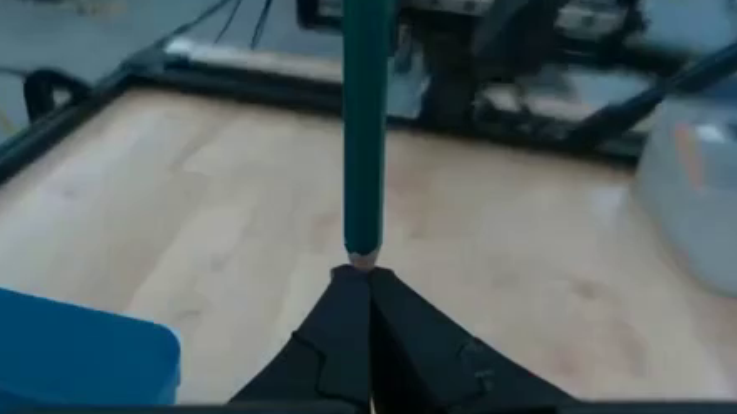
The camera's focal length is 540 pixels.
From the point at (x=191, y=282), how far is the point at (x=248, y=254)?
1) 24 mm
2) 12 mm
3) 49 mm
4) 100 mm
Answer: 3
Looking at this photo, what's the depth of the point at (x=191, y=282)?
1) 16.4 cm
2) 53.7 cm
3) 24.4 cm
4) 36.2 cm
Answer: 4
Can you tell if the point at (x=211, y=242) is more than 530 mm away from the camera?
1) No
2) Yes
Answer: 1
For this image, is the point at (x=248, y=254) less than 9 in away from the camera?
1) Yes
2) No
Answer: 2
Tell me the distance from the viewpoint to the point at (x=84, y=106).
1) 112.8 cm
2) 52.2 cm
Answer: 2
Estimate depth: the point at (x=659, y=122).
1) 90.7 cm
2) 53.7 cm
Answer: 2
